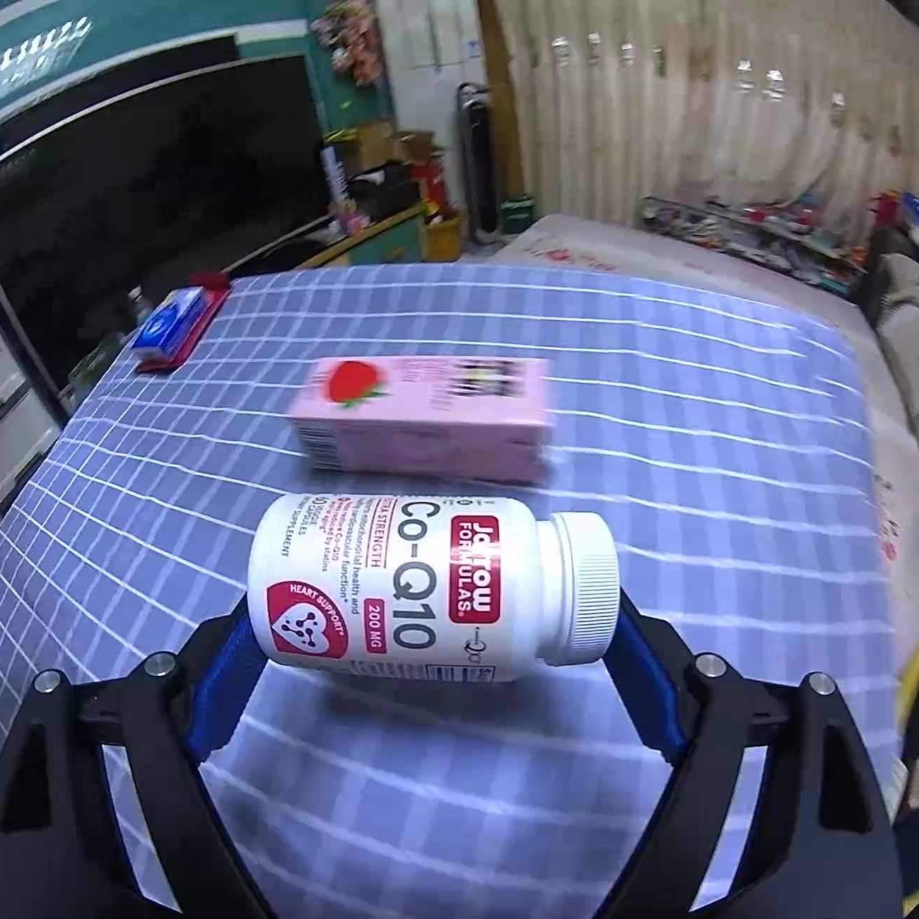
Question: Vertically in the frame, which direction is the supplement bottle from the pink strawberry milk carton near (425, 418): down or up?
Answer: down

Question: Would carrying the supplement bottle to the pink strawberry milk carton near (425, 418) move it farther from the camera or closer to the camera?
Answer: farther

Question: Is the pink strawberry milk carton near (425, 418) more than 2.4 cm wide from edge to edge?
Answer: yes

